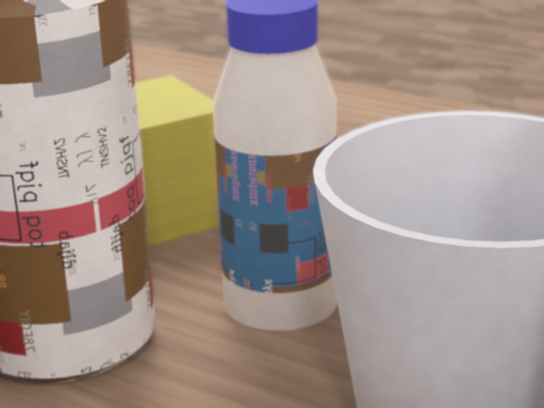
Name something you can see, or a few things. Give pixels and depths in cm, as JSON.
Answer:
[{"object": "bottle", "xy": [273, 166], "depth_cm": 36.9}]

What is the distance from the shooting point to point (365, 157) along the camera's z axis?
33.3 cm

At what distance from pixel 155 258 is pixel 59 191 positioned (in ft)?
0.379

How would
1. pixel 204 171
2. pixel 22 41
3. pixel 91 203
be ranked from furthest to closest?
pixel 204 171, pixel 91 203, pixel 22 41

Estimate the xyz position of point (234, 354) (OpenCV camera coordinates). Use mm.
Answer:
(-13, 51, 383)

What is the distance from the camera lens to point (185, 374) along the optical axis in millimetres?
372

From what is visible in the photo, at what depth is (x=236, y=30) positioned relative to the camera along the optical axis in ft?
1.185

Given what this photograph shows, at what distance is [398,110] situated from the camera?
23.28 inches

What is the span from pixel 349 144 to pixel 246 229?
68 mm

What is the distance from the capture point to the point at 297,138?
1.201 ft

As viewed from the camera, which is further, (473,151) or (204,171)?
(204,171)

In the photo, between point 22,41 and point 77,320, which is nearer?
point 22,41

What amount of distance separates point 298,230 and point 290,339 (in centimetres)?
3.9

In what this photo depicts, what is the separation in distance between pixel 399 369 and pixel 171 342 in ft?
0.386

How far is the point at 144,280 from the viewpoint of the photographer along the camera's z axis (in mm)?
373

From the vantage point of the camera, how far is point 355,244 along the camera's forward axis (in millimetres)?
284

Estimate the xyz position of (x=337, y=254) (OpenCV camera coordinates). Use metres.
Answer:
(0.017, 0.013, 0.298)

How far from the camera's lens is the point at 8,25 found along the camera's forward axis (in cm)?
31.2
